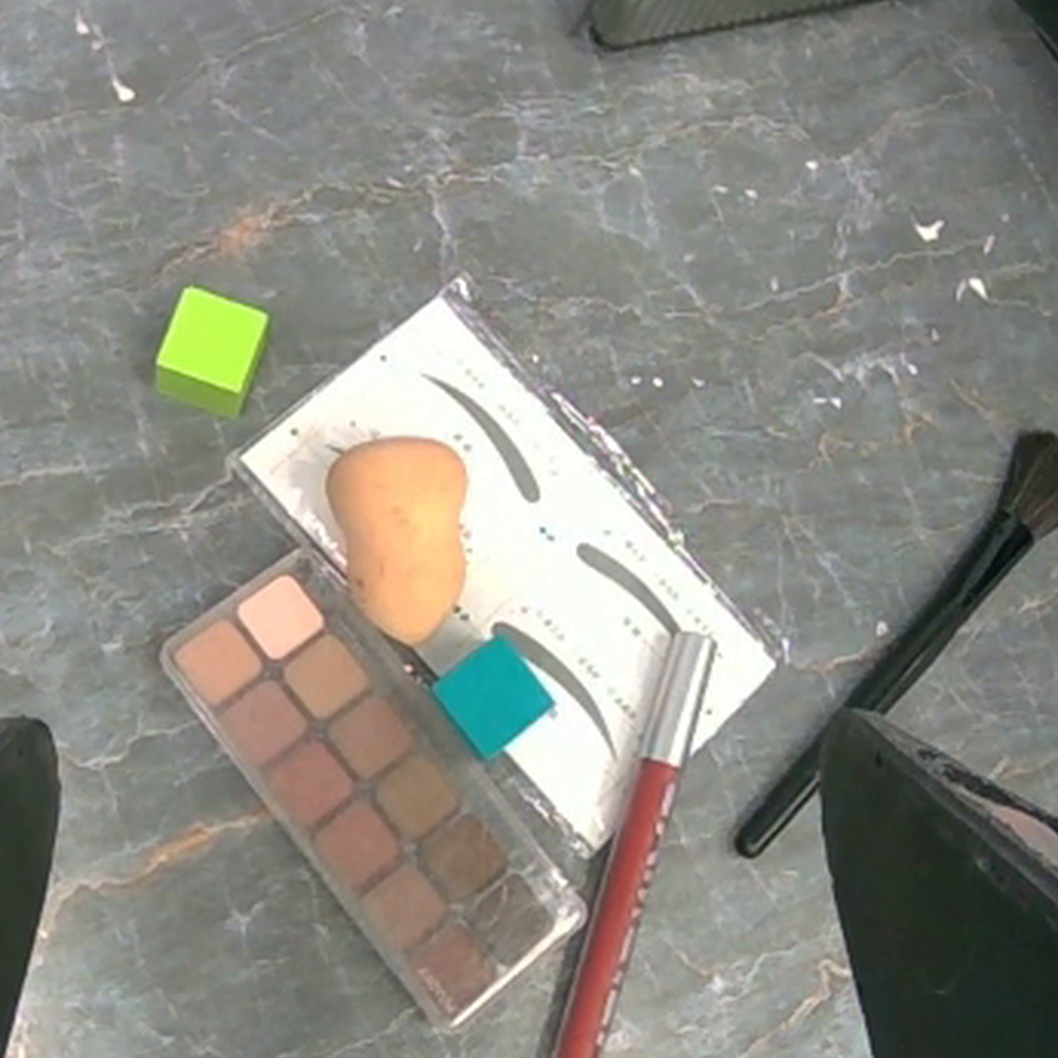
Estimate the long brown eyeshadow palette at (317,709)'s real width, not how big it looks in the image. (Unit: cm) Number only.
5.2
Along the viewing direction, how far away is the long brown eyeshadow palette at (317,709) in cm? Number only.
36.6
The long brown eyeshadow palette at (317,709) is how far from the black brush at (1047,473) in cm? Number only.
24.7
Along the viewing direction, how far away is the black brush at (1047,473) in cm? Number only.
42.5
